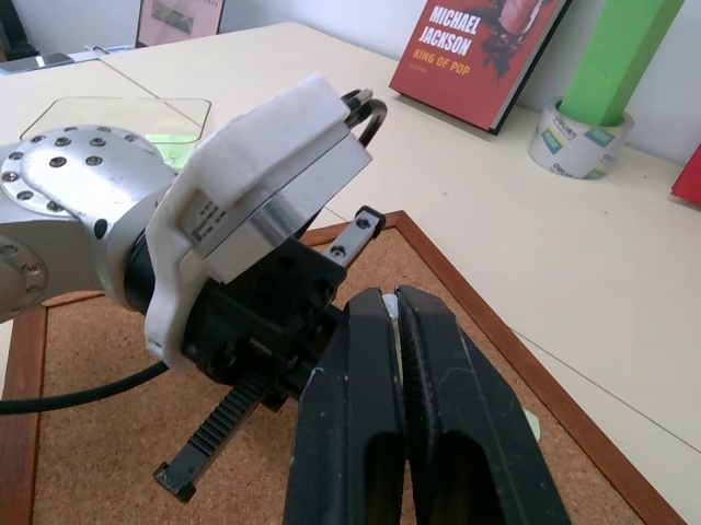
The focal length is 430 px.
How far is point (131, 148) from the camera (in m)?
0.169
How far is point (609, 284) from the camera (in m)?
0.338
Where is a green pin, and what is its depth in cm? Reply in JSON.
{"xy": [631, 30], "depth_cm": 39.3}
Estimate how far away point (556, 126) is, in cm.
45.9
